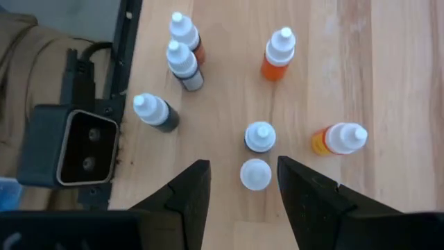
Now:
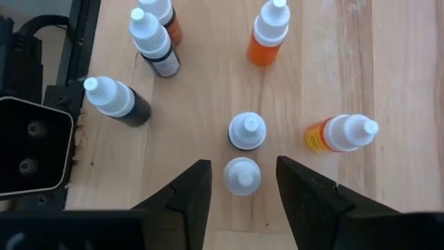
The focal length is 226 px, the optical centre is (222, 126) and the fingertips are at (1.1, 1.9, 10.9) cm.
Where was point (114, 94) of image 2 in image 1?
[155, 107]
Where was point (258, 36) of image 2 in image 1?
[269, 58]
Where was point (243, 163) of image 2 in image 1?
[257, 163]
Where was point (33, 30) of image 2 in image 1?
[89, 56]
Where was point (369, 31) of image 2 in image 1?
[369, 49]
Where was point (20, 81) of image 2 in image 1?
[81, 97]
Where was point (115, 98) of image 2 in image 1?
[155, 110]
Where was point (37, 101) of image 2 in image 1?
[94, 112]
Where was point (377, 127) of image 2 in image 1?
[366, 134]
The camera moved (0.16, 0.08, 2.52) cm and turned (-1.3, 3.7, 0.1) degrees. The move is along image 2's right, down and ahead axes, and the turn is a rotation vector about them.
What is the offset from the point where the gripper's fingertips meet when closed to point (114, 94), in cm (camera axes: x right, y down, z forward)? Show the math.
Same point in image 1: (155, 107)
Lens distortion: small
Without the rotation = (155, 107) rotated by (1.3, -3.7, -0.1) degrees = (139, 101)
Disparity in x = 139 − 114 = 25 px
Pixels from centre = 139 − 222 = -83 px
Depth = (focal length × move right − pixels from centre × move ahead) ÷ disparity = (226 × 0.16 − (-83) × 2.52) ÷ 25 = (36.16 − (-209.16)) ÷ 25 = 245.32 ÷ 25 = 9.8 cm
Right of the camera = (x − centre x) × depth ÷ focal length = (114 − 222) × 9.8 ÷ 226 = -4.7 cm
Down from the camera = (y − centre y) × depth ÷ focal length = (94 − 126) × 9.8 ÷ 226 = -1.4 cm
From the fingertips = (right, down, depth) − fingertips = (-4.7, -1.4, 9.8) − (1.1, 1.9, 10.9) = (-5.8, -3.3, -1.1) cm
If I closed now, would that point be between the fingertips? no
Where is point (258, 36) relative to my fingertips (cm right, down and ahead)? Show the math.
Same point in image 1: (269, 58)
Lens distortion: small
Without the rotation = (269, 58) rotated by (1.3, -3.7, -0.1) degrees = (254, 53)
Disparity in y = 53 − 36 = 17 px
Pixels from centre = 53 − 126 = -73 px
Depth = (focal length × move down − pixels from centre × move ahead) ÷ disparity = (226 × 0.08 − (-73) × 2.52) ÷ 17 = (18.08 − (-183.96)) ÷ 17 = 202.04 ÷ 17 = 11.9 cm
Right of the camera = (x − centre x) × depth ÷ focal length = (258 − 222) × 11.9 ÷ 226 = 1.9 cm
Down from the camera = (y − centre y) × depth ÷ focal length = (36 − 126) × 11.9 ÷ 226 = -4.7 cm
From the fingertips = (right, down, depth) − fingertips = (1.9, -4.7, 11.9) − (1.1, 1.9, 10.9) = (0.8, -6.6, 1.0) cm
If I closed now, would that point be between the fingertips? no
